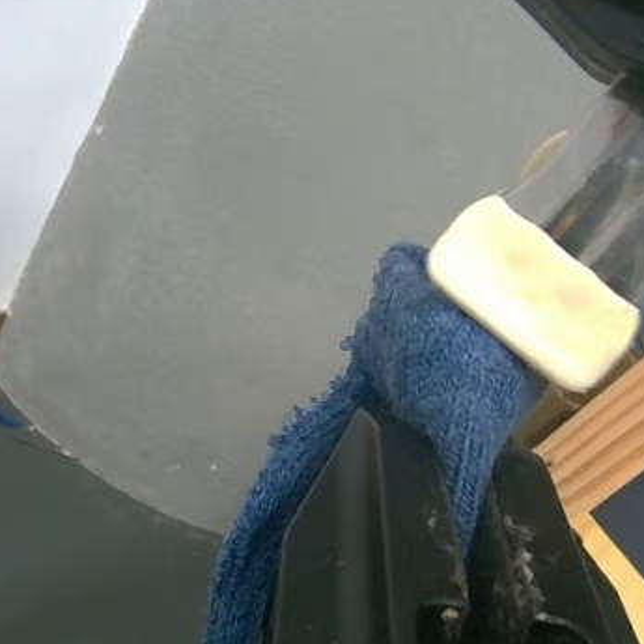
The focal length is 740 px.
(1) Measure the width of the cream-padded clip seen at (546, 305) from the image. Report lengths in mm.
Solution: Probably around 11 mm.
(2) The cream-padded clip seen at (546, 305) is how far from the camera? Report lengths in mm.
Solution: Around 73 mm.
